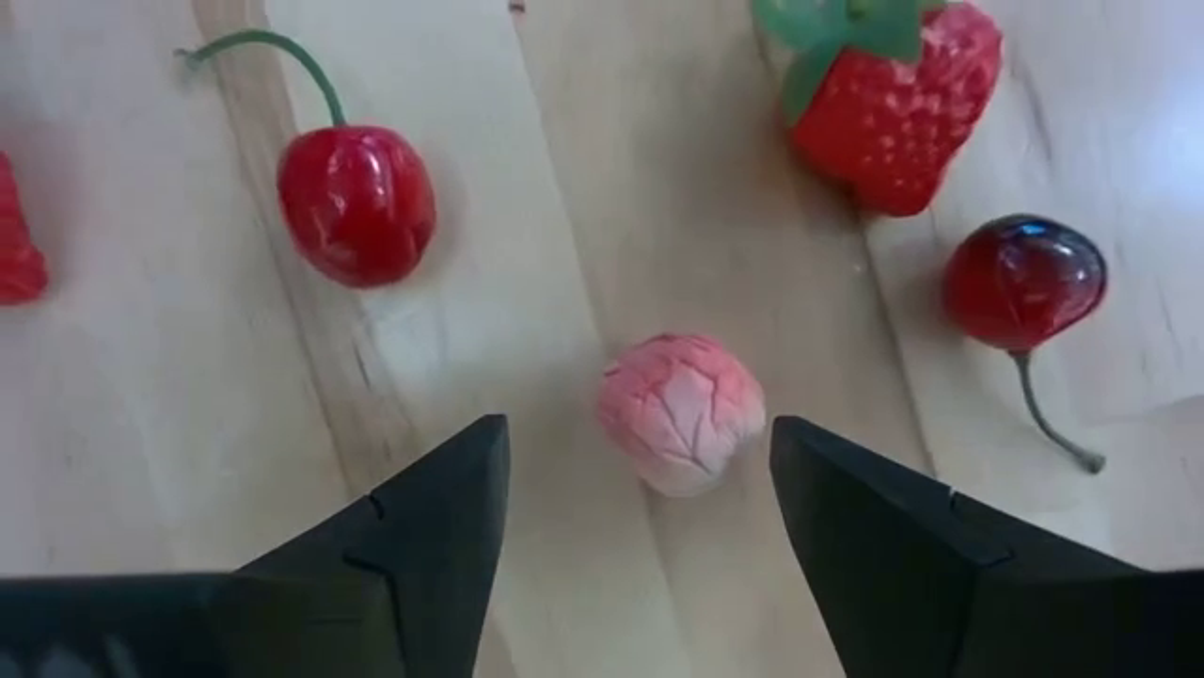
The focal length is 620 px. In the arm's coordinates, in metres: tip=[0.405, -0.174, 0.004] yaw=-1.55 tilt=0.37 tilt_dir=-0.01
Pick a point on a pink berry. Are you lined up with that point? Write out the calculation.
Pink berry: pixel (681, 409)
Where the gripper would land: (657, 442)
Offset right in the image ≈ 0.002 m
Offset up in the image ≈ 0.007 m
Image right, in the arm's axes = (cos(yaw), sin(yaw)) = (cos(-1.55), sin(-1.55)) = (0.021, -1.000)
Image up, in the arm's axes = (-sin(yaw), cos(yaw)) = (1.000, 0.021)
Move = offset right × image right + offset up × image up = 0.002 × (0.021, -1.000) + 0.007 × (1.000, 0.021) = (0.007, -0.002) m
New position = tip + move = (0.405, -0.174) + (0.007, -0.002) = (0.412, -0.176) m
Length of the move = √(0.007² + (-0.002)²) = 0.007 m
Lined up (within 0.02 m)? 0.007 < 0.02, so yes
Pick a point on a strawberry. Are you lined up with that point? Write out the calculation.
Strawberry: pixel (894, 95)
Where the gripper would land: (657, 442)
Offset right in the image ≈ 0.033 m
Offset up in the image ≈ 0.054 m
Image right, in the arm's axes = (cos(yaw), sin(yaw)) = (cos(-1.55), sin(-1.55)) = (0.021, -1.000)
Image up, in the arm's axes = (-sin(yaw), cos(yaw)) = (1.000, 0.021)
Move = offset right × image right + offset up × image up = 0.033 × (0.021, -1.000) + 0.054 × (1.000, 0.021) = (0.055, -0.032) m
New position = tip + move = (0.405, -0.174) + (0.055, -0.032) = (0.460, -0.206) m
Length of the move = √(0.055² + (-0.032)²) = 0.064 m
Lined up (within 0.02 m)? 0.064 ≥ 0.02, so no
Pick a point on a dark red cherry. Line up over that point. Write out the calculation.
Dark red cherry: pixel (1026, 279)
Where the gripper would land: (657, 442)
Offset right in the image ≈ 0.061 m
Offset up in the image ≈ 0.028 m
Image right, in the arm's axes = (cos(yaw), sin(yaw)) = (cos(-1.55), sin(-1.55)) = (0.021, -1.000)
Image up, in the arm's axes = (-sin(yaw), cos(yaw)) = (1.000, 0.021)
Move = offset right × image right + offset up × image up = 0.061 × (0.021, -1.000) + 0.028 × (1.000, 0.021) = (0.029, -0.060) m
New position = tip + move = (0.405, -0.174) + (0.029, -0.060) = (0.434, -0.234) m
Length of the move = √(0.029² + (-0.060)²) = 0.067 m
Lined up before moving (within 0.02 m)? 0.067 ≥ 0.02, so no
